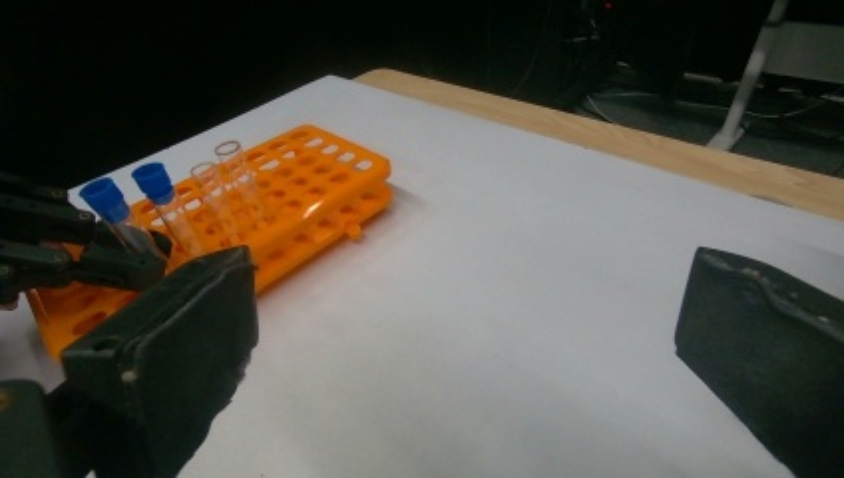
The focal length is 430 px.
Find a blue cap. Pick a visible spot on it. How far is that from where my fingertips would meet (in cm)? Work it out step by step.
Where the fingertips would meet: at (455, 263), depth ≈ 11.2 cm
Blue cap: at (150, 176), depth ≈ 22.5 cm
Ahead = object depth − fingertip depth = 22.5 − 11.2 = 11.3 cm
Right of the fingertips ≈ -15.1 cm
Down from the fingertips ≈ -3.9 cm
Distance = √(ahead² + right² + down²) = √(11.3² + (-15.1)² + (-3.9)²) = 19.3 cm
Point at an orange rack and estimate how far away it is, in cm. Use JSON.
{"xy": [321, 176], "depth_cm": 33.5}
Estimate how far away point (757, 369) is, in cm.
7.1
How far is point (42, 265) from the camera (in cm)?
21.5
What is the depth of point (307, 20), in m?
1.24
